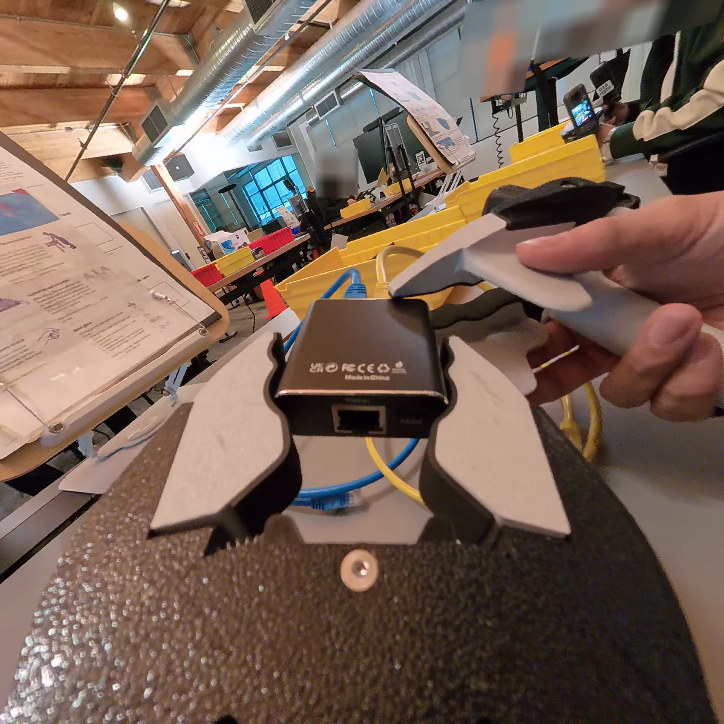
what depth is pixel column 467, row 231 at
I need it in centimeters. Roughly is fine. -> about 13 centimeters
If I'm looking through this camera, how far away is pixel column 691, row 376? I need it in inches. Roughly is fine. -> about 5 inches
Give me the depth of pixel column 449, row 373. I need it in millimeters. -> about 101 millimeters
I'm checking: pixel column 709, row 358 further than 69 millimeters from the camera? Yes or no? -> yes
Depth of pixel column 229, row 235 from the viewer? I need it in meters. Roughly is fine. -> about 2.37 meters
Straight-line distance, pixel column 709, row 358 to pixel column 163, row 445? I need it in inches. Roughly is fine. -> about 7 inches
